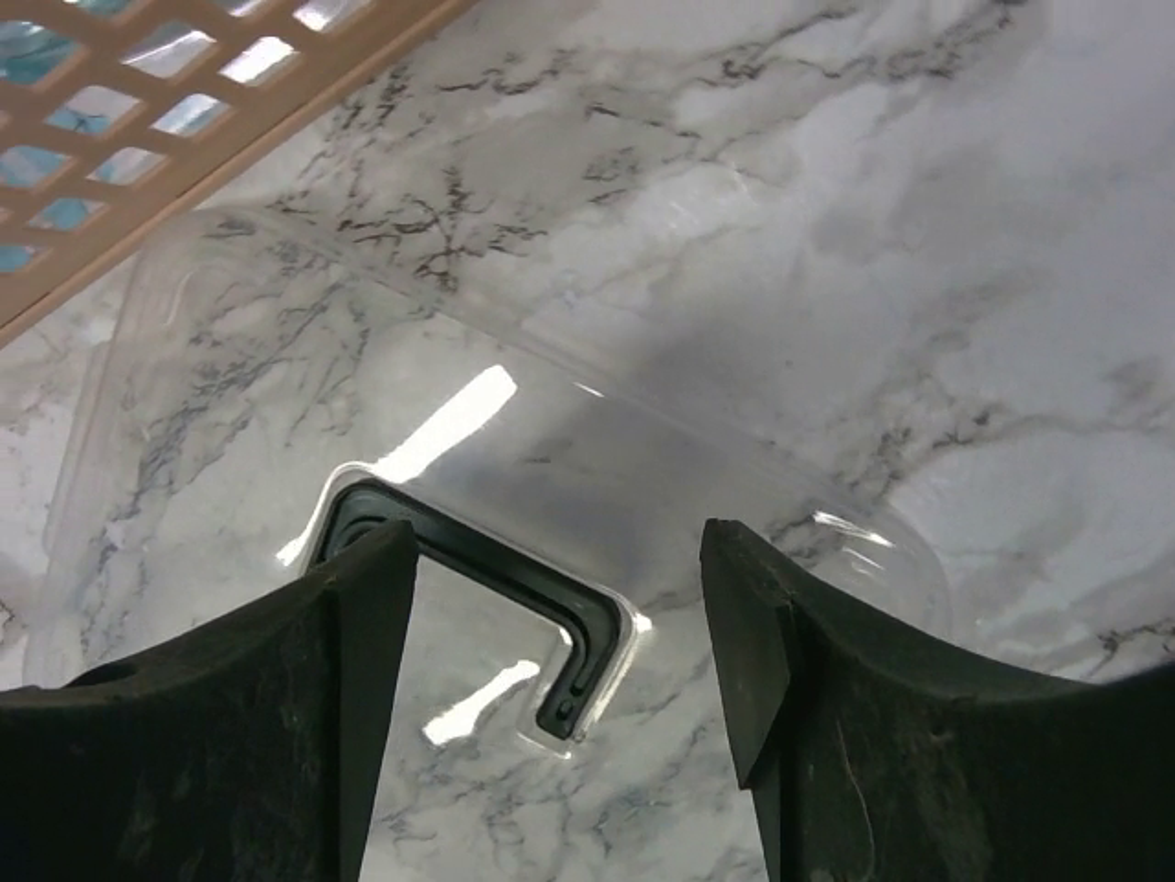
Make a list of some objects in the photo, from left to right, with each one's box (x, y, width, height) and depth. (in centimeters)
1. beige plastic basket: [0, 0, 474, 344], 15.9 cm
2. clear plastic lid: [26, 211, 921, 669], 19.8 cm

